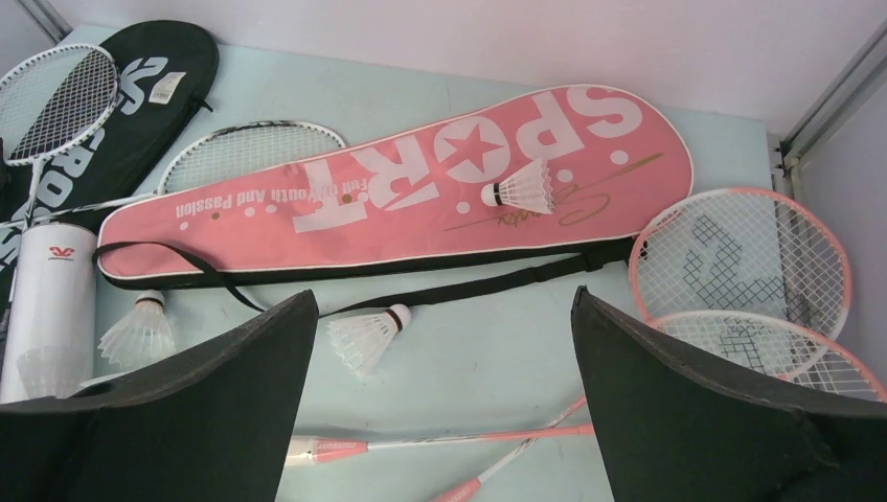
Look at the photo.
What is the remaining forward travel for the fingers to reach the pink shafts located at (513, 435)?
0.043 meters
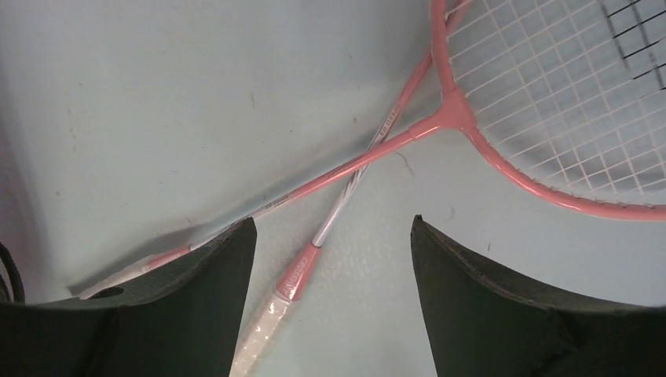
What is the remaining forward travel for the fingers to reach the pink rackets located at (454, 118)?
0.054 meters
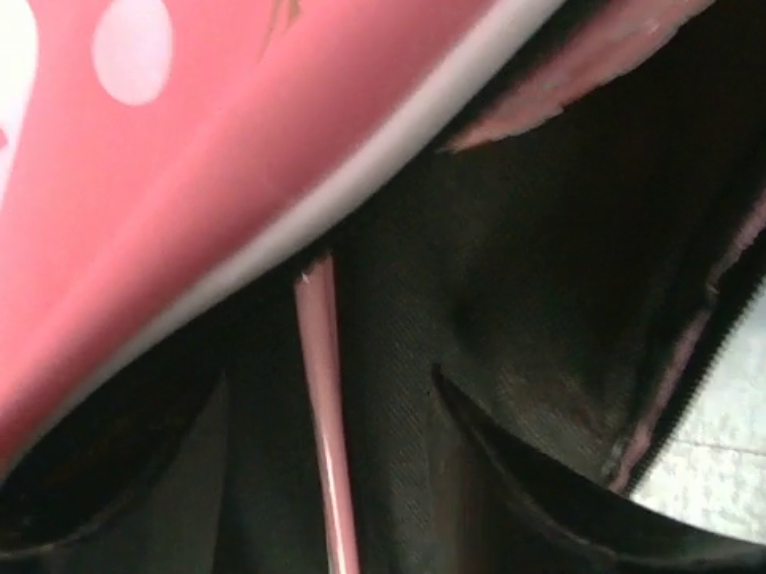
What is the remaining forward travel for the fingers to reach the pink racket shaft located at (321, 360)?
0.029 meters
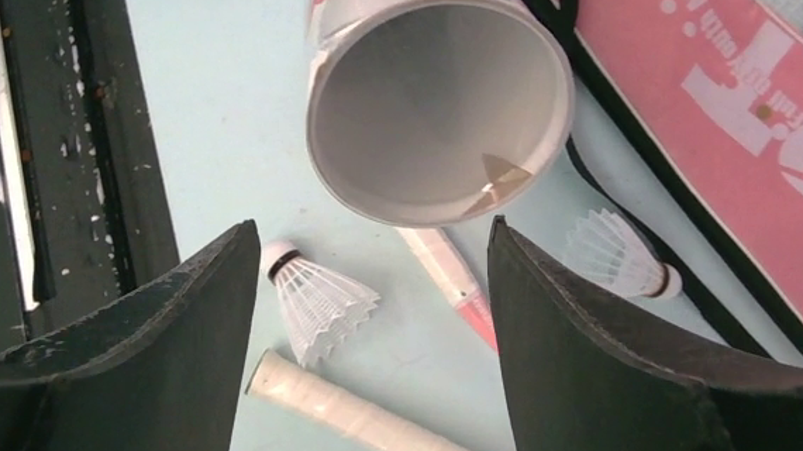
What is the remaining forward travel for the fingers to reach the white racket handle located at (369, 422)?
0.032 meters
